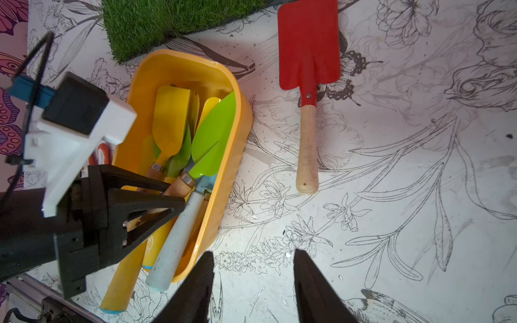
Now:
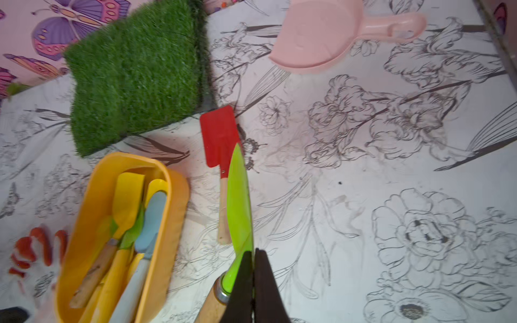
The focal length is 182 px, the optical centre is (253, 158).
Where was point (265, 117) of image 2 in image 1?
[387, 16]
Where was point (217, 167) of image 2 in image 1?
[295, 90]
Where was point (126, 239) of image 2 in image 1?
[172, 166]
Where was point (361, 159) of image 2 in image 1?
out of view
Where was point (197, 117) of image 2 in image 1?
[272, 12]
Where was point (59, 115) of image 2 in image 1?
[90, 7]
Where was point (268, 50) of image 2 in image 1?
out of view
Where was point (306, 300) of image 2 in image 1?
[401, 279]
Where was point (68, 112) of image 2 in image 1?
[99, 3]
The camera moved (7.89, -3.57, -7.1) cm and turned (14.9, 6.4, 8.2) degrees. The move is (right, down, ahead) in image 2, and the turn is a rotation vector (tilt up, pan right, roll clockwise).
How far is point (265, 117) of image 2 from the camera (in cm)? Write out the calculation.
Match in image 1: (387, 16)
Lens distortion: small, but non-square pixels can throw off triangulation
Depth by eye: about 30.4 cm
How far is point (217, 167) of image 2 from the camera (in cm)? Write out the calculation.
Match in image 1: (295, 90)
Lens distortion: small
With the camera's turn undone = (295, 90) rotated by (-14.9, -6.4, -8.2) degrees = (266, 137)
Shift in x = 266 - 217 = 49 px
Pixels from centre = 266 - 253 = 13 px
Depth = (focal length * move right - pixels from centre * move ahead) / shift = (182 * 7.89 - 13 * (-7.1)) / 49 = (1435.98 - (-92.3)) / 49 = 1528.28 / 49 = 31.2 cm
